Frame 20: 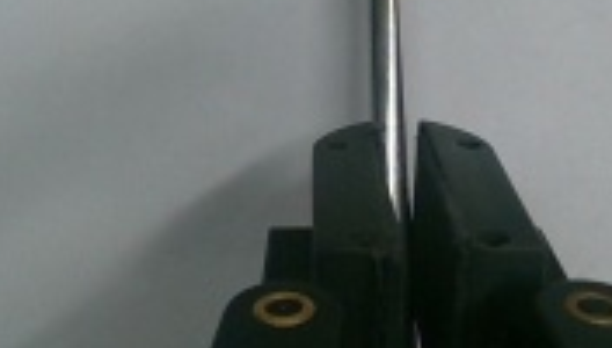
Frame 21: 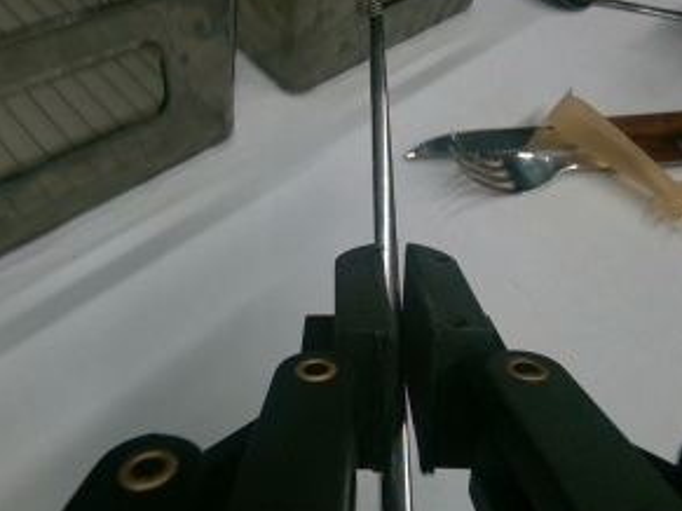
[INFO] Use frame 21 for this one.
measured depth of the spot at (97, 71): 22.8 cm
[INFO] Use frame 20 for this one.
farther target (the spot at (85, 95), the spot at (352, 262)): The spot at (85, 95)
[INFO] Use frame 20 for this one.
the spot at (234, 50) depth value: 12.8 cm
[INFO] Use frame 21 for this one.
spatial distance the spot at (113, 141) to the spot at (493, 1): 25.9 cm
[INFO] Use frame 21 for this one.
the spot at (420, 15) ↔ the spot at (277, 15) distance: 9.4 cm
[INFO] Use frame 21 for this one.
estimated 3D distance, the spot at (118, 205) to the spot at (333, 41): 11.9 cm
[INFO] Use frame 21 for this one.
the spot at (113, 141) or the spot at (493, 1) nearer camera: The spot at (113, 141)
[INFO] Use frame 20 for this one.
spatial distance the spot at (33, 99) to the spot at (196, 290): 4.1 cm
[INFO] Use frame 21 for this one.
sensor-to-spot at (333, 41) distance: 23.2 cm
